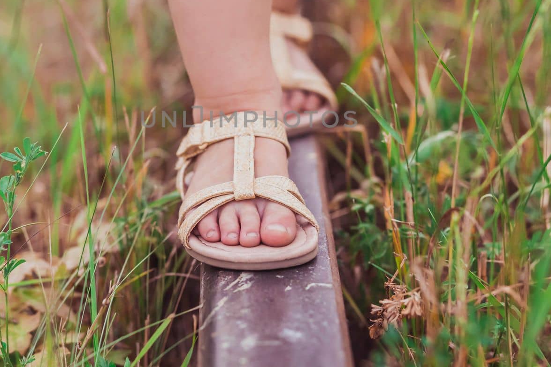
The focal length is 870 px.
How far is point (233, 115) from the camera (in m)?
0.419
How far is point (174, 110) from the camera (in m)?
0.561
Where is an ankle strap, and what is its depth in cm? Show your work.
Pixel: (242, 145)
Endpoints: (178, 161), (286, 130)
Size in the image = sqrt((286 - 178)**2 + (161 - 130)**2) = 112 px
Actual size ~ 5.4 cm
Distance = focal length * actual size / size in the image = 870 * 5.4 / 112 = 41.9 cm
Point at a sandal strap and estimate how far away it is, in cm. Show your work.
Pixel: (227, 195)
Endpoints: (180, 212), (298, 192)
Size in the image = sqrt((298 - 180)**2 + (212 - 192)**2) = 120 px
Actual size ~ 5.3 cm
Distance = focal length * actual size / size in the image = 870 * 5.3 / 120 = 38.4 cm
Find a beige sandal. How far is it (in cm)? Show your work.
Pixel: (241, 191)
Endpoints: (211, 119), (268, 268)
Size in the image = sqrt((268 - 211)**2 + (268 - 119)**2) = 160 px
Actual size ~ 7.1 cm
Distance = focal length * actual size / size in the image = 870 * 7.1 / 160 = 38.6 cm
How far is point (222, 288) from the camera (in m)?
0.362
